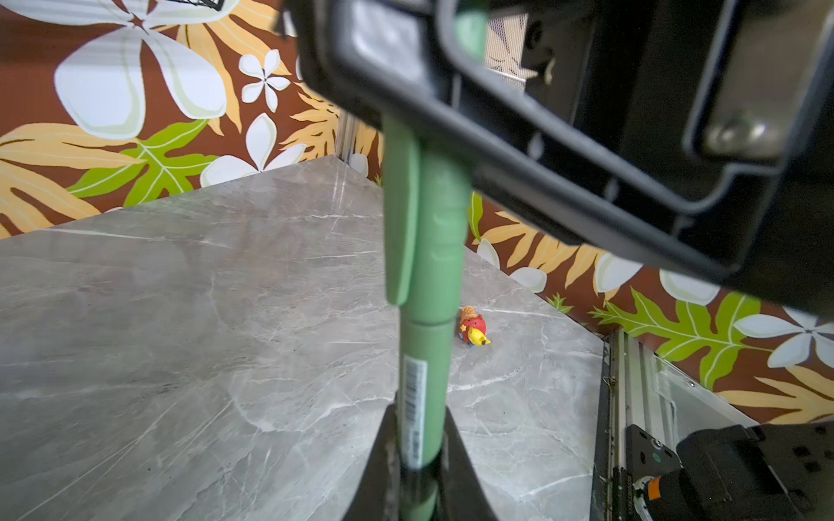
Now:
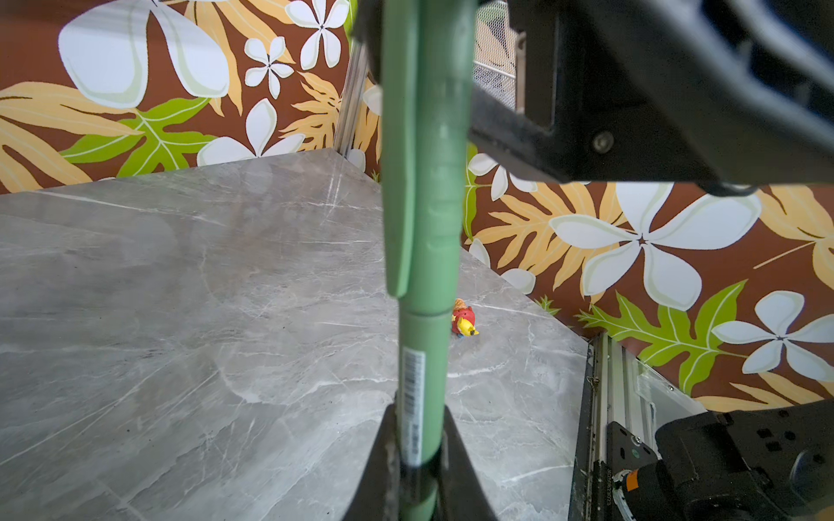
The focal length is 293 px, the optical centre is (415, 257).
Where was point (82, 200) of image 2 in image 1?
[91, 234]
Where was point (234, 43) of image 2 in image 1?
[228, 61]
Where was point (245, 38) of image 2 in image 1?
[239, 55]
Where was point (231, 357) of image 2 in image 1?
[244, 385]
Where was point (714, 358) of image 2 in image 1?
[737, 352]
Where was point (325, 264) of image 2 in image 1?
[332, 280]
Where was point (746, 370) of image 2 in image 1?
[771, 364]
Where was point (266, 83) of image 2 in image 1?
[263, 97]
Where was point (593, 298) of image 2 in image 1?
[607, 295]
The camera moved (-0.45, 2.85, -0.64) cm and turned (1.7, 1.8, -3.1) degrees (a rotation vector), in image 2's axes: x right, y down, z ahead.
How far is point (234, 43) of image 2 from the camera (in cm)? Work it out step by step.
Same point in image 1: (228, 61)
Lens distortion: small, but non-square pixels can throw off triangulation
Estimated depth: about 45.0 cm
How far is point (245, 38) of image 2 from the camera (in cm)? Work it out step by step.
Same point in image 1: (239, 55)
Lens distortion: small, but non-square pixels can throw off triangulation
Estimated depth: about 45.9 cm
